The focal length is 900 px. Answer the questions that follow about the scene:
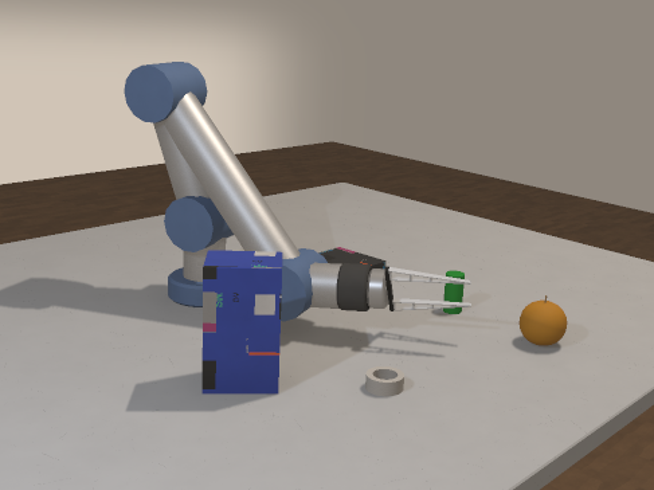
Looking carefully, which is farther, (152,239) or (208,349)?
(152,239)

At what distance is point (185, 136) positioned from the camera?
1.334 m

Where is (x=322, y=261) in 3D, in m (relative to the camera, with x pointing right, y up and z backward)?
(-0.006, -0.024, -1.325)

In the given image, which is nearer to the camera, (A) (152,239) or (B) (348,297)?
(B) (348,297)

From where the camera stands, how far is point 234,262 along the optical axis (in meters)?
1.088

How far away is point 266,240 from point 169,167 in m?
0.201

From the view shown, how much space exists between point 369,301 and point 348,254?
34.5 centimetres

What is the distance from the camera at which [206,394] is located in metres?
1.116

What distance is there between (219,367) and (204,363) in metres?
0.018

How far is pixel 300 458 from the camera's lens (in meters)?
0.974

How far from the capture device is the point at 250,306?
42.70 inches

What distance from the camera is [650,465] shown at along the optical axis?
103.47 inches

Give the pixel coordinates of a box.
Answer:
(242, 322)

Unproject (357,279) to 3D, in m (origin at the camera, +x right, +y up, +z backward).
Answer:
(0.043, -0.049, -1.261)

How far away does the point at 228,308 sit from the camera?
3.556 ft

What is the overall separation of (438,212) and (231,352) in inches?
39.78

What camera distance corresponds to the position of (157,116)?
4.406 feet
